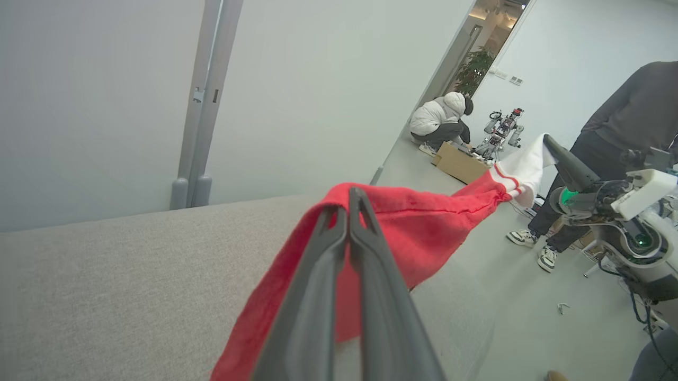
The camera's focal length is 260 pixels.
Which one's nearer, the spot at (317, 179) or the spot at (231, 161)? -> The spot at (231, 161)
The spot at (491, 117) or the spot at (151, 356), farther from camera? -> The spot at (491, 117)
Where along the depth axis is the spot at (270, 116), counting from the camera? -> 31.0 inches
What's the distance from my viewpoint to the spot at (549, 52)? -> 135.6 inches
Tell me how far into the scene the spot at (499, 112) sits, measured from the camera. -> 151.8 inches
